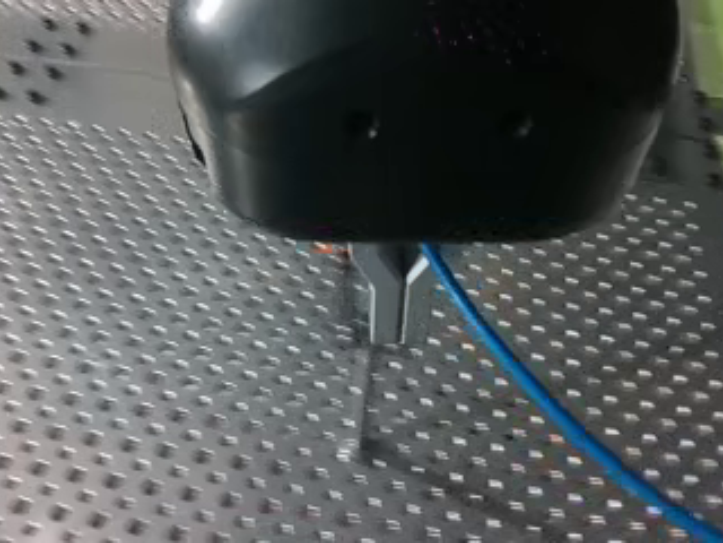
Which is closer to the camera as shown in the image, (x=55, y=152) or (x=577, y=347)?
(x=577, y=347)

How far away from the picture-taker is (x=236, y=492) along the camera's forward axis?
1.126ft

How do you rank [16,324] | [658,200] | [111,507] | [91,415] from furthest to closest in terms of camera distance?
1. [658,200]
2. [16,324]
3. [91,415]
4. [111,507]

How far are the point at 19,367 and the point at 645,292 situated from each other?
1.219ft

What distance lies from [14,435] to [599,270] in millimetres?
353

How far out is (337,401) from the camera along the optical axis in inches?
14.81

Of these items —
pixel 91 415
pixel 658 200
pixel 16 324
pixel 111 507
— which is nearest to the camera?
pixel 111 507

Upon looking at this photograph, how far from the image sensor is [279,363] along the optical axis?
38.9 centimetres

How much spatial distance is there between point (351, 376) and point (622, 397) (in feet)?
0.50

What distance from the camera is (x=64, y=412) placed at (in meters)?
0.36

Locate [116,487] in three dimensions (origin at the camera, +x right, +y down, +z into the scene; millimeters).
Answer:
(-125, 110, 346)

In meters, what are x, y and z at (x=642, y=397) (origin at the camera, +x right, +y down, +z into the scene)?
(0.157, 0.070, 0.385)

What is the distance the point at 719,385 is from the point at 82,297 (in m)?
0.38

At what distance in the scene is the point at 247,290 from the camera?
1.376 ft

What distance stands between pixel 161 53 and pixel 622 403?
0.43 metres

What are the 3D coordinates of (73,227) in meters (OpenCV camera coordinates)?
(-0.187, -0.029, 0.444)

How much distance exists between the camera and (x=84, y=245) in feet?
1.43

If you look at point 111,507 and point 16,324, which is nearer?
point 111,507

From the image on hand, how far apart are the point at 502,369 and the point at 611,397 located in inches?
2.39

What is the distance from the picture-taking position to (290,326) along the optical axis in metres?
0.40

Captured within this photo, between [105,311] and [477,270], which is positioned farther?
[477,270]

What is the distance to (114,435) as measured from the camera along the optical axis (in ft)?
1.18

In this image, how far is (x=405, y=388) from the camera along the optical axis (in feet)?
1.26
